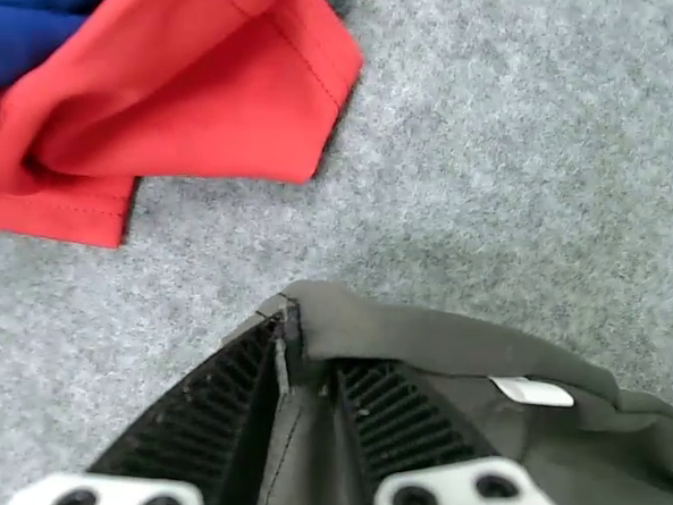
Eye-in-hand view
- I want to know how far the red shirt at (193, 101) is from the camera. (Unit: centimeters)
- Around 14.9 cm.
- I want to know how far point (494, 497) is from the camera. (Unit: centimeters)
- Around 7.6 cm.
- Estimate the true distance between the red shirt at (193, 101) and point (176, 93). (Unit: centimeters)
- Around 0.5 cm.
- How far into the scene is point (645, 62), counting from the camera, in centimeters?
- Around 18.7 cm.
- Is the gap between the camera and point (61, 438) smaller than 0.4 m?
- Yes.
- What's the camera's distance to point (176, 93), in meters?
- Around 0.147 m.
